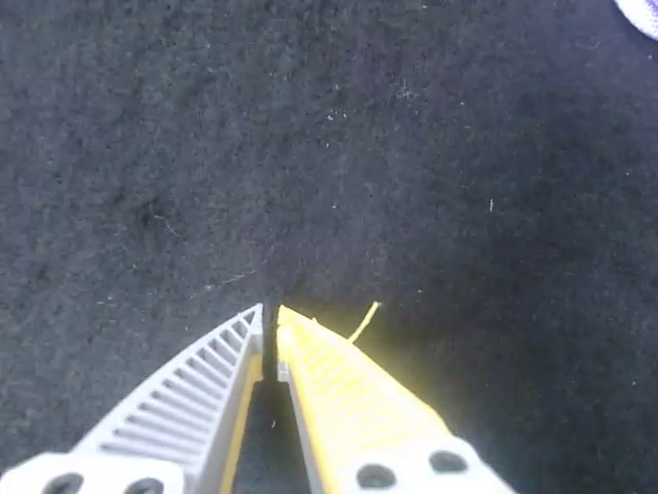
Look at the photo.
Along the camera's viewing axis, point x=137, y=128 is 144 millimeters out.
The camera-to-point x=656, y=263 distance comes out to 143 millimeters.
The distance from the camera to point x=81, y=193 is 142 millimeters.
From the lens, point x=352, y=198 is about 143 millimeters away.
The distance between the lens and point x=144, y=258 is 141 millimeters.
